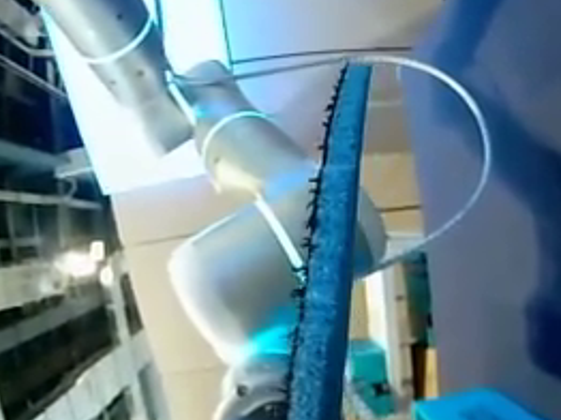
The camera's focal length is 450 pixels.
1. Estimate how far from the lens pixel x=221, y=43 is. Answer in cm. Digits only.
160
2. Distance of pixel x=43, y=384 from the lens in cm? Digits only.
449
3. Length of the straight line joining pixel x=116, y=140 and pixel x=313, y=35 in cm? Digits only.
106
4. What's the camera's distance to pixel x=116, y=140 in cm? Digits only.
175
